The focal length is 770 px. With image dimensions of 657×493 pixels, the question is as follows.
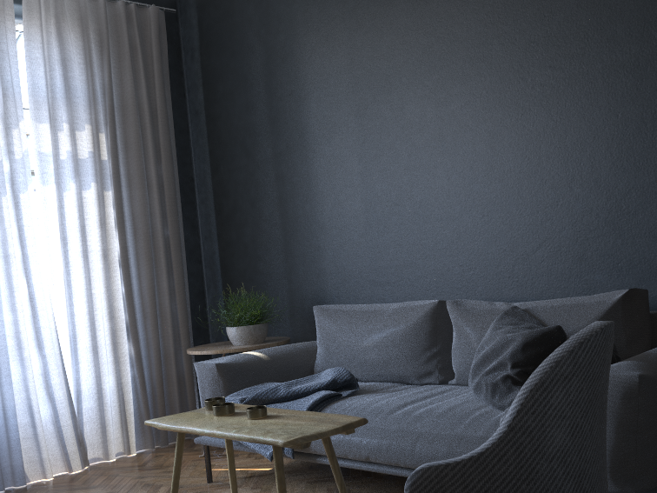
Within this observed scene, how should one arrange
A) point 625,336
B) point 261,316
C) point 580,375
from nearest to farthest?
point 580,375
point 625,336
point 261,316

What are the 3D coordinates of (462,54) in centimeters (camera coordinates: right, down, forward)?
(64, -92, 367)

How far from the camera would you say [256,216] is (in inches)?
192

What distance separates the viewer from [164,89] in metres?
4.99

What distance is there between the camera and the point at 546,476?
1522 mm

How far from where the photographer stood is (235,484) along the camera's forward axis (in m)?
2.68

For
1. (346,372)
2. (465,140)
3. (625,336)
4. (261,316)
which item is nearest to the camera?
(625,336)

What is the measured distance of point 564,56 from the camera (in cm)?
329

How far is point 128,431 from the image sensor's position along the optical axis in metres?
4.59

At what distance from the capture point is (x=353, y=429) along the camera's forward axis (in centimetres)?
217

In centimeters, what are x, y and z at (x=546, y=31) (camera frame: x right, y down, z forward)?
(95, -94, 334)

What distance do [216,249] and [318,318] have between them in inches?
56.6

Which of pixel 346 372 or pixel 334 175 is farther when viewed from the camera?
pixel 334 175

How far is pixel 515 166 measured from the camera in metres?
3.49

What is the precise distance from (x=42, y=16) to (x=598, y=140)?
318cm

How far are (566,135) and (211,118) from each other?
8.58ft

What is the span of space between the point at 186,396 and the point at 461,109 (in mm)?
2543

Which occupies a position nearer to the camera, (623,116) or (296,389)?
(623,116)

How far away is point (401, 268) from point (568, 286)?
3.16ft

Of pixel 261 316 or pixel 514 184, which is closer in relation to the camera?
pixel 514 184

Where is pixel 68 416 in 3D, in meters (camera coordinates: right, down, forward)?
(-1.45, 0.95, 4.31)

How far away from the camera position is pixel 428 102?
12.6 ft

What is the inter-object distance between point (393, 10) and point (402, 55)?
24cm
